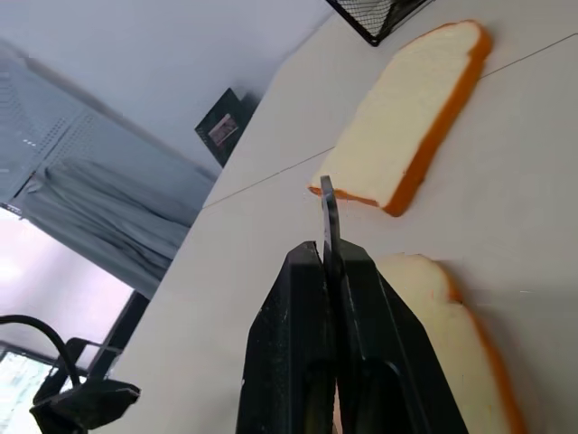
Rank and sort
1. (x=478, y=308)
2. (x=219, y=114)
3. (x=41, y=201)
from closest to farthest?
(x=478, y=308) → (x=219, y=114) → (x=41, y=201)

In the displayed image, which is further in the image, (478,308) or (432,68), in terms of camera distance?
(432,68)

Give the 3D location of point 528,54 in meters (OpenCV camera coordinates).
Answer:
(0.126, -0.084, 0.181)

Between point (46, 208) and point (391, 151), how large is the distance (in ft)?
4.655

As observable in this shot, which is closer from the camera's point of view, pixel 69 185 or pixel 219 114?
pixel 219 114

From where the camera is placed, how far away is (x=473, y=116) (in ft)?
0.623

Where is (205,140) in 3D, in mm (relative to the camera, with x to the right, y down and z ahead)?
(-265, -255, 1191)

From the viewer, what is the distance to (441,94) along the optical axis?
20.5cm

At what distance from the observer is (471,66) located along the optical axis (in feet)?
0.659

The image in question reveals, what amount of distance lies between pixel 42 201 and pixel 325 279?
4.925 feet

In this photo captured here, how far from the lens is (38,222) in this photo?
4.183 feet

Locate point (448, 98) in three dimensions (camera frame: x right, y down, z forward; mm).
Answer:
(92, -67, 199)

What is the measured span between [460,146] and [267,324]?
0.162 meters

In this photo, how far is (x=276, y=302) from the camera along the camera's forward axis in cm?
7.2

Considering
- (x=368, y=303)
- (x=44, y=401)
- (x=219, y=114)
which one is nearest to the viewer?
(x=368, y=303)

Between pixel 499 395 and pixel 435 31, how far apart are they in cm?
23.7

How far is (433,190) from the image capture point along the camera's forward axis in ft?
0.606

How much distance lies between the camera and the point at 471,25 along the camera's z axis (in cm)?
21.5

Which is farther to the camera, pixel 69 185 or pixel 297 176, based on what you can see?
pixel 69 185

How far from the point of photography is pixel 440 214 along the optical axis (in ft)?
0.563

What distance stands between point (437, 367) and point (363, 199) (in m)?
0.160

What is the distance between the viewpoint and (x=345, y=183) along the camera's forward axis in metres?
0.239

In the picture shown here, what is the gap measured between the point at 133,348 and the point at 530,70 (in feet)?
1.904
